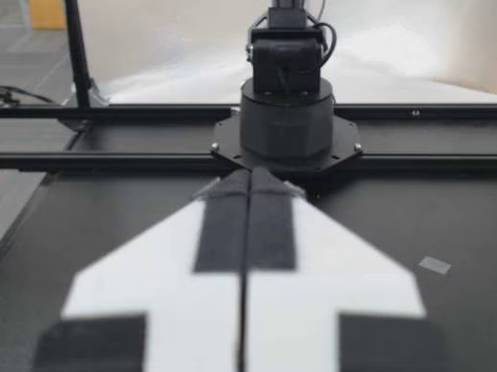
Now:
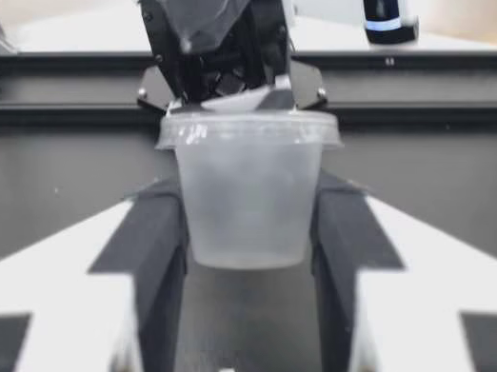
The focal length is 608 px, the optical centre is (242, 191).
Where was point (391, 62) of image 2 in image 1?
[417, 113]
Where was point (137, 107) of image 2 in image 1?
[211, 157]
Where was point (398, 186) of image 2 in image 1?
[416, 227]
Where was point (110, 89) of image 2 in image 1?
[186, 138]
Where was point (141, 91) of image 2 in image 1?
[214, 145]
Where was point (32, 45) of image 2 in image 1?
[118, 96]
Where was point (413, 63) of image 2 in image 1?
[436, 114]
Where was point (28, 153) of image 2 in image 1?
[130, 196]
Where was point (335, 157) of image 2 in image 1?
[368, 202]
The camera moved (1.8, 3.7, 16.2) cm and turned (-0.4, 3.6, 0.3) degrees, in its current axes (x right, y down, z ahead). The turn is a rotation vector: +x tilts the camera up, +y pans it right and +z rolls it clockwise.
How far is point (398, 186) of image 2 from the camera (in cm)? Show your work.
In image 1: (416, 227)
Lens distortion: small
Without the rotation = (416, 227) rotated by (0.4, -3.6, -0.3) degrees = (375, 221)
Disparity in y = 221 - 186 = 35 px
Pixels from centre = 221 - 191 = 30 px
Depth = (focal length × move down - pixels from centre × move ahead) / disparity = (608 × 3.7 - 30 × 16.2) / 35 = (2249.6 - 486) / 35 = 1763.6 / 35 = 50.4 cm
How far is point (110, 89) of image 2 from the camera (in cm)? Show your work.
In image 1: (186, 138)
Lens distortion: small
Without the rotation = (186, 138) rotated by (0.4, -3.6, -0.3) degrees = (147, 134)
Disparity in y = 134 - 89 = 45 px
Pixels from centre = 134 - 191 = -57 px
Depth = (focal length × move down - pixels from centre × move ahead) / disparity = (608 × 3.7 - (-57) × 16.2) / 45 = (2249.6 - (-923.4)) / 45 = 3173 / 45 = 70.5 cm
